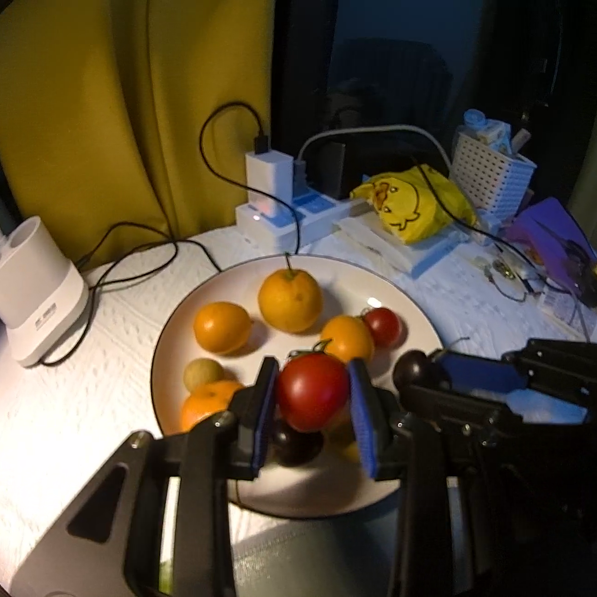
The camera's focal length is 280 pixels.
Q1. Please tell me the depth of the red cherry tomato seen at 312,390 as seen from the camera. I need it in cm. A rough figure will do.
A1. 10 cm

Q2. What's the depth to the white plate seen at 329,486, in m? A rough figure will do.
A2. 0.12 m

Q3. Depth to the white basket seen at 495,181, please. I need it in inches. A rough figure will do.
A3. 11 in

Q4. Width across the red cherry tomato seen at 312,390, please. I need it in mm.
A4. 33 mm

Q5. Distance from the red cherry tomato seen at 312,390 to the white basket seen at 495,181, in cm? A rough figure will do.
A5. 35 cm

